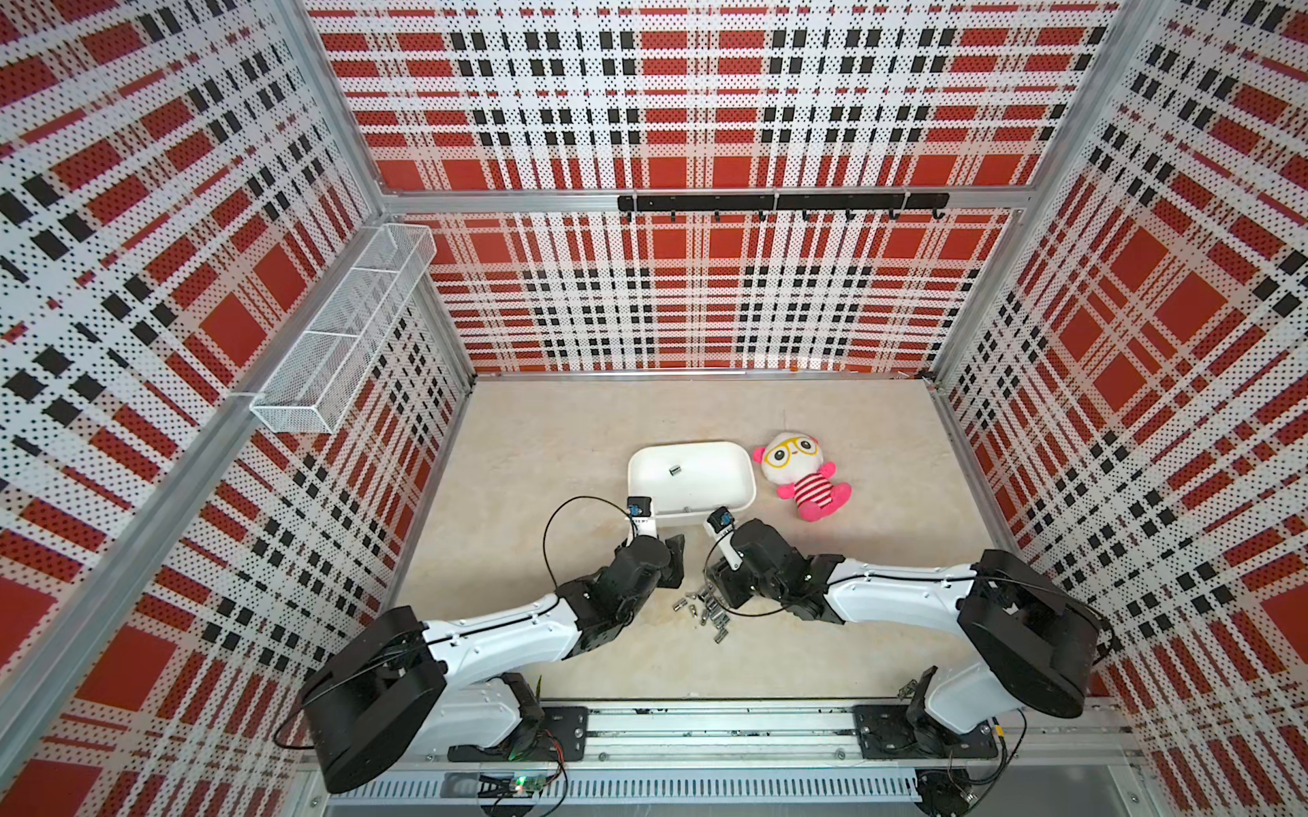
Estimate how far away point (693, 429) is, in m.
1.134
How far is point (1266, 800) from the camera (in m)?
0.581
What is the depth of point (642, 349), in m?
1.258
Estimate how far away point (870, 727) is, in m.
0.747
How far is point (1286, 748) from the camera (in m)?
0.561
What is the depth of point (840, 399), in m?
1.203
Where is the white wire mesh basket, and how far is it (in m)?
(309, 391), 0.693 m
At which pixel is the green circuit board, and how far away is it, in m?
(522, 786), 0.701 m
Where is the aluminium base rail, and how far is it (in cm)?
(637, 758), 74.2 cm
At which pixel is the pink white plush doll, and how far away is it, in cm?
(791, 460), 98.6 cm
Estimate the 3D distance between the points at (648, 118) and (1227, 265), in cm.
81.8
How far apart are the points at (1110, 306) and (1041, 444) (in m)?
0.271
